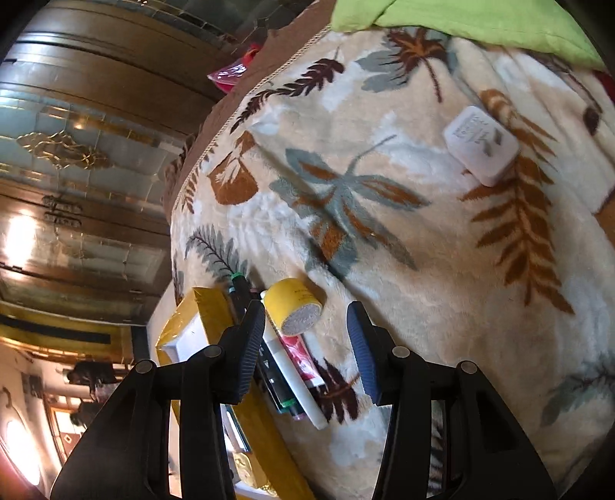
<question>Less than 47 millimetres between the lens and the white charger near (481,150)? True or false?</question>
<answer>false</answer>
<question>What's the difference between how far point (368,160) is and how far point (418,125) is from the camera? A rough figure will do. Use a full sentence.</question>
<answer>From the viewpoint, point (368,160) is farther than point (418,125) by approximately 28 millimetres.</answer>
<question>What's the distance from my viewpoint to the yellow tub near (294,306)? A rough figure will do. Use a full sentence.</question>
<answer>In camera coordinates, the yellow tub near (294,306) has a depth of 171 millimetres.</answer>
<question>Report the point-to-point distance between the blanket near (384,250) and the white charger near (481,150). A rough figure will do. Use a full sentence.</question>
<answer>distance from the blanket near (384,250) to the white charger near (481,150) is roughly 99 millimetres</answer>
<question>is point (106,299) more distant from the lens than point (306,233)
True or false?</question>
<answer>true</answer>
